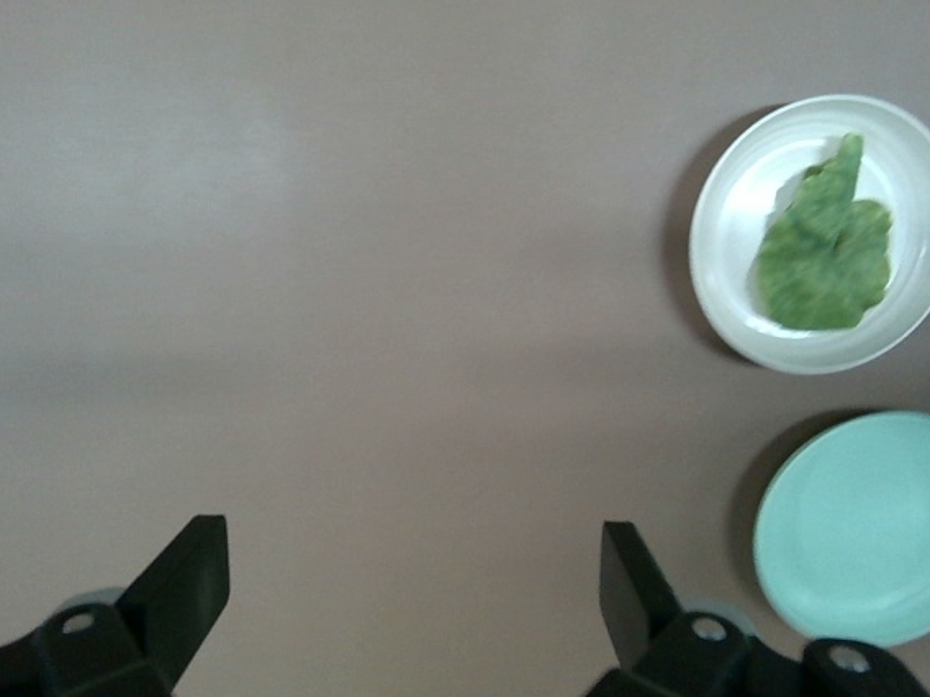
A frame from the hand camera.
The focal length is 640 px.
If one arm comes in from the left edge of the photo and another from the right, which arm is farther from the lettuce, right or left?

left

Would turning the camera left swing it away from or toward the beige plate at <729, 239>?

away from

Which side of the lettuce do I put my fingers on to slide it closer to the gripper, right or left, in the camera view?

right

